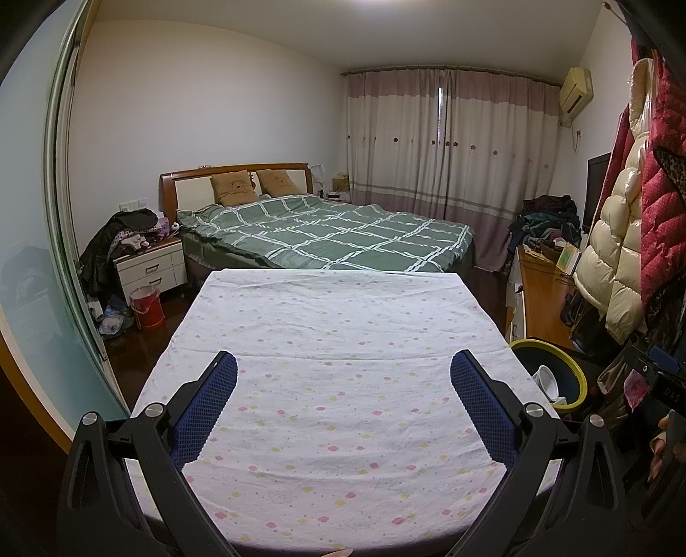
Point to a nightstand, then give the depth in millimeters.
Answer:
(149,265), 1617 millimeters

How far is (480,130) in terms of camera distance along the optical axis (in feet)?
8.04

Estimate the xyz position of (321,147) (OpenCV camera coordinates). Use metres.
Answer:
(-0.262, -1.888, 3.342)

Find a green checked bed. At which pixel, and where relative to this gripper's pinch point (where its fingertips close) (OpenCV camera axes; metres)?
(325, 240), offset (-0.089, -0.295, 1.490)

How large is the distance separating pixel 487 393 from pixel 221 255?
1.70 meters

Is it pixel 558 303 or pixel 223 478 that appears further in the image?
pixel 558 303

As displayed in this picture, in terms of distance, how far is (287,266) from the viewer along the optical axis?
129.2 centimetres

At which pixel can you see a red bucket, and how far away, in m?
[148, 306], 1.498 m

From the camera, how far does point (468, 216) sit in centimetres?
288.2

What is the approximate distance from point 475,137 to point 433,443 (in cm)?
335.4

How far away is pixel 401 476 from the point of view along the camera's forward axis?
0.727 ft

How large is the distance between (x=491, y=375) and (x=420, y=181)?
10.545 ft

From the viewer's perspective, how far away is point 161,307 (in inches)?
70.49

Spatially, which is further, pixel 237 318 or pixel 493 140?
pixel 493 140

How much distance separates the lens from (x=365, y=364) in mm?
390

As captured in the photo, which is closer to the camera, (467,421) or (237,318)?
(467,421)

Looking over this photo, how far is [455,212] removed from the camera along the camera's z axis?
2979mm

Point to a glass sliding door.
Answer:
[38, 257]

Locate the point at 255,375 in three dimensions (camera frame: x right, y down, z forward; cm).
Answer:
(-12.3, 13.6, 35.2)

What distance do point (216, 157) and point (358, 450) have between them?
9.033 feet

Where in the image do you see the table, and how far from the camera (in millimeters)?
(338, 326), 483 millimeters

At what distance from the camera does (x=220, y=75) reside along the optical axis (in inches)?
73.18
